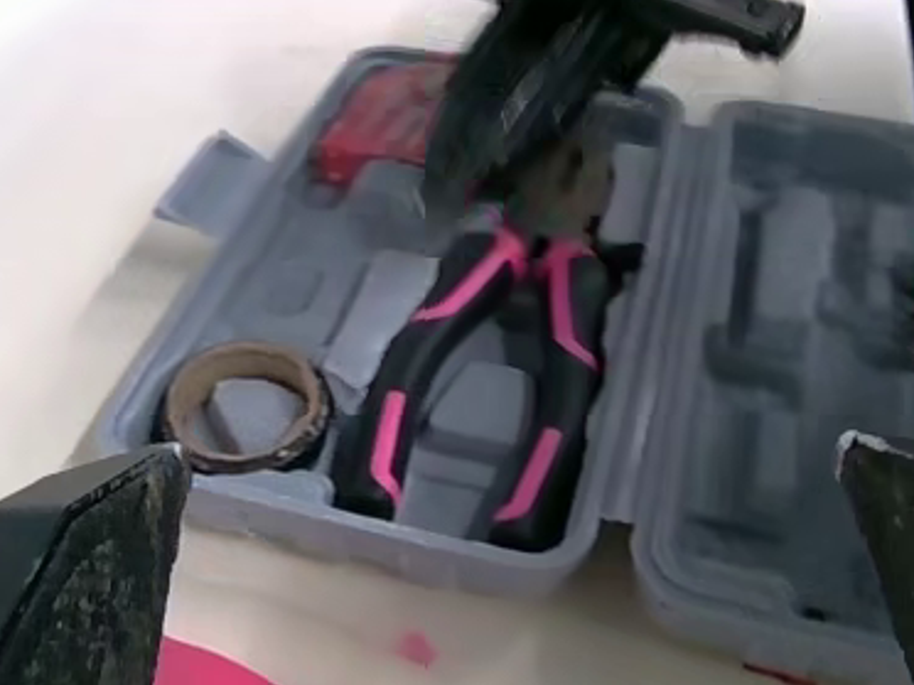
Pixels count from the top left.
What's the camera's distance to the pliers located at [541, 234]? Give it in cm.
Depth: 27.4 centimetres.
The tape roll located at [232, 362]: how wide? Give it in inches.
About 1.6 inches, judging by the image.
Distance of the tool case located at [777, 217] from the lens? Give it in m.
It's 0.280 metres away.
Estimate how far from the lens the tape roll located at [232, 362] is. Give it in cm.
About 24.4 centimetres.
